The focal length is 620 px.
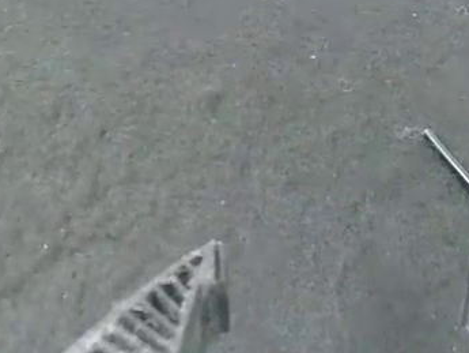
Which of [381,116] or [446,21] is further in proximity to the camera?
[446,21]

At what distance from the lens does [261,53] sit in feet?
0.80

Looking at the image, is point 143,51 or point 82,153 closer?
point 82,153

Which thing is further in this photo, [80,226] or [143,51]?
[143,51]

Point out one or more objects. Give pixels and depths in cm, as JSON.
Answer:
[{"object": "table", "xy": [128, 26], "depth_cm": 25.4}]

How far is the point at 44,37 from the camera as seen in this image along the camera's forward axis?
0.25 meters

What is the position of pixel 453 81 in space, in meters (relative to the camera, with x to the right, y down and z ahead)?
(0.083, -0.036, 0.229)

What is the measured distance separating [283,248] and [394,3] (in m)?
0.12

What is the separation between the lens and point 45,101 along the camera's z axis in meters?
0.24

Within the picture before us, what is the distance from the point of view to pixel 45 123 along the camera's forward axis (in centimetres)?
23.2

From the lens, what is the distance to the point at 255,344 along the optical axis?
7.32 inches

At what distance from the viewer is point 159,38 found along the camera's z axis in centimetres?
25.0

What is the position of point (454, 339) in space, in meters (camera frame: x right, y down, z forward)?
(0.066, 0.049, 0.181)

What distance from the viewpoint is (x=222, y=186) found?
214mm

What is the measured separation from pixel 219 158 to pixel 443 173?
7.9cm

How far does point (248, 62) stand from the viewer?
0.24 meters

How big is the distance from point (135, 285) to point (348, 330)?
0.07 m
